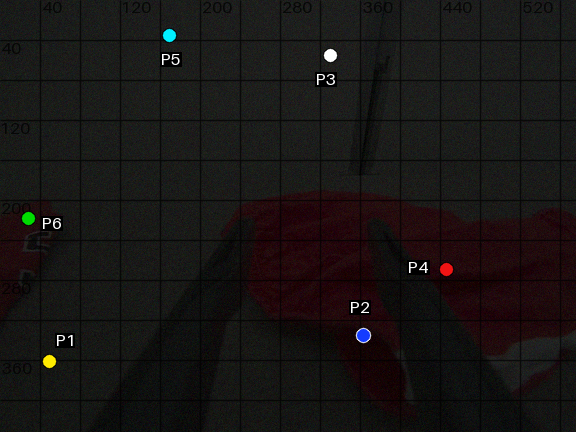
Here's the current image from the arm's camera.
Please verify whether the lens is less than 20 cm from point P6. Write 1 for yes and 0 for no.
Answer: 0
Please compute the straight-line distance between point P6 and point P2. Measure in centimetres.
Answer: 29.9 cm
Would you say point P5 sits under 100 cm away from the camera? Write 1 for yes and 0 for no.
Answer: 1
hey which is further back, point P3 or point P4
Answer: Point P3
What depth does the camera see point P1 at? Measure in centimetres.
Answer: 18.8 cm
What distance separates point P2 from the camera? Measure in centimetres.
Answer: 18.1 cm
